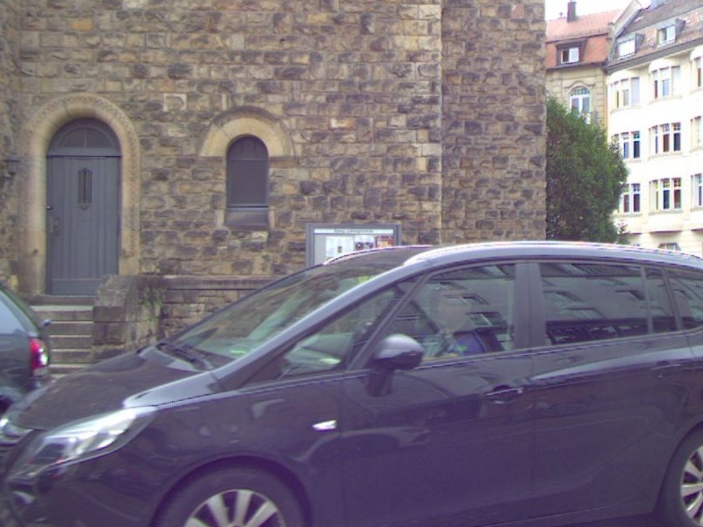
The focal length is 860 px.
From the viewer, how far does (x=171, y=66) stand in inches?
536

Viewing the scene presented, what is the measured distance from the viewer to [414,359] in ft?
13.3

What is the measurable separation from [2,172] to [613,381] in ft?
37.1

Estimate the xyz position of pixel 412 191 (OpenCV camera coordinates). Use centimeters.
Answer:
(98, -109, 1361)

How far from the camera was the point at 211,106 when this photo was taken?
1365cm

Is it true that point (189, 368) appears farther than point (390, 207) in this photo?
No

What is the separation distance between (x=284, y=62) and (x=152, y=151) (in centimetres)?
246

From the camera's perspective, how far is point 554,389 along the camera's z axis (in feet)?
13.9

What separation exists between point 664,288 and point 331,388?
2.15m

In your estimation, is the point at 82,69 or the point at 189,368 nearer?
the point at 189,368

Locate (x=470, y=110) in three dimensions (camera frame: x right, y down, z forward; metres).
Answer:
(2.35, -2.89, 16.77)

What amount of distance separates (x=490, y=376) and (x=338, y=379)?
2.58ft

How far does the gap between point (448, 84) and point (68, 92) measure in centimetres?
708

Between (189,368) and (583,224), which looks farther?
(583,224)

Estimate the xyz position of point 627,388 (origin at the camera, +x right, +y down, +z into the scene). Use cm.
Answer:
(147, 64, 453)

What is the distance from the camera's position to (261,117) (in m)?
13.7

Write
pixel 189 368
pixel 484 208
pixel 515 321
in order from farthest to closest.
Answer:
pixel 484 208 > pixel 515 321 > pixel 189 368

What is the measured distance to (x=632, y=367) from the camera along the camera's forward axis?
14.9ft

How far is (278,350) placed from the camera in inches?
150

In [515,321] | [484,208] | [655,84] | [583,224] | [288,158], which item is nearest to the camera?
[515,321]

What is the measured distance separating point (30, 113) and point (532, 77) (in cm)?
915

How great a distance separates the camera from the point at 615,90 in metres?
59.4

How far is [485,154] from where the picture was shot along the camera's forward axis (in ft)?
55.0
